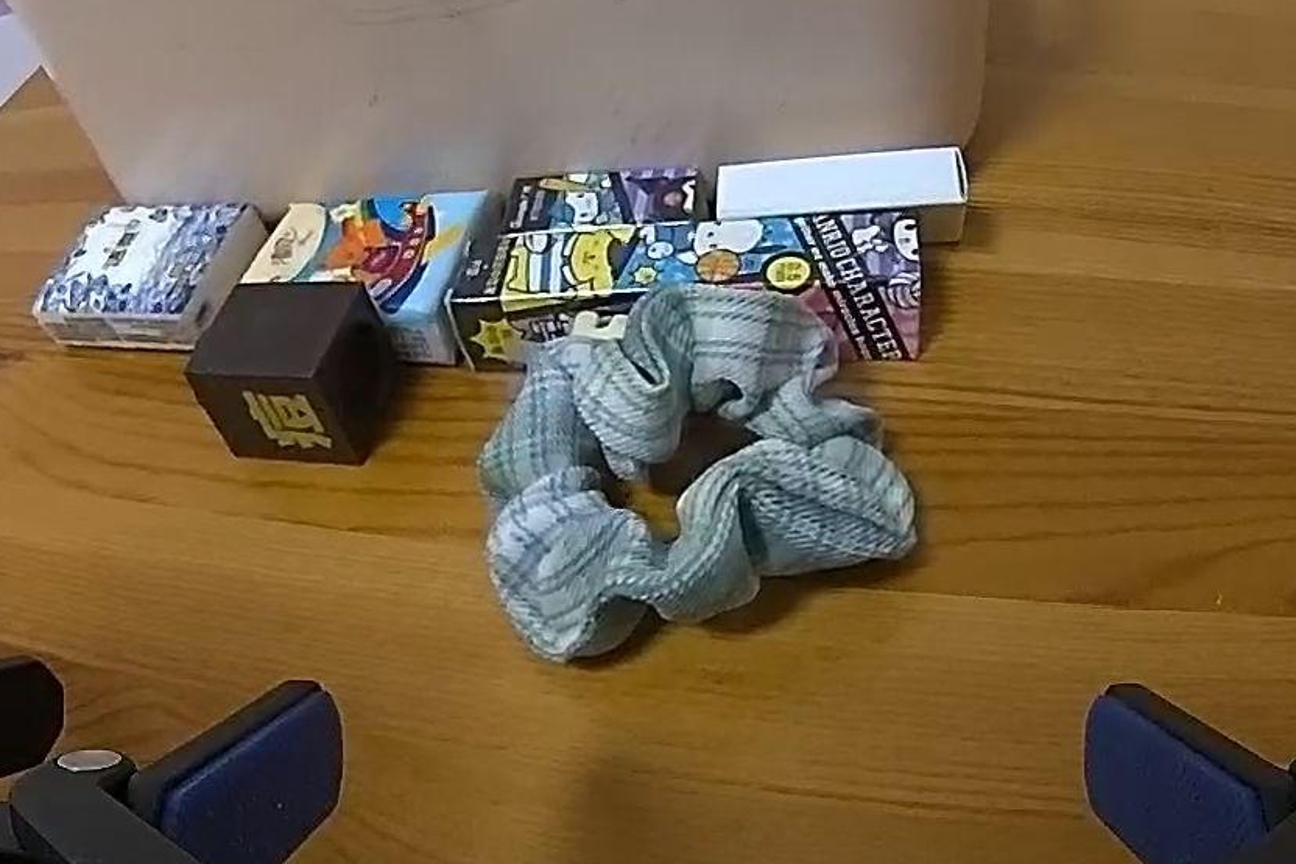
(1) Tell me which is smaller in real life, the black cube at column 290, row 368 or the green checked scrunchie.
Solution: The black cube.
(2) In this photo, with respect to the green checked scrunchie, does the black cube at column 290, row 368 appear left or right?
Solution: Left.
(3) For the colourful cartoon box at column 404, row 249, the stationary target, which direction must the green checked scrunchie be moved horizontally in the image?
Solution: Left.
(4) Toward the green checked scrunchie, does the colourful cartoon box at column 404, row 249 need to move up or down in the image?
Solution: Down.
